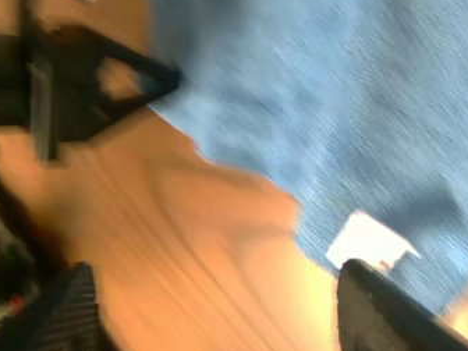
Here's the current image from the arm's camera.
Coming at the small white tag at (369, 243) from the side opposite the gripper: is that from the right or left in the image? right
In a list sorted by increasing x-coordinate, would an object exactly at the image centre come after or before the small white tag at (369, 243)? before
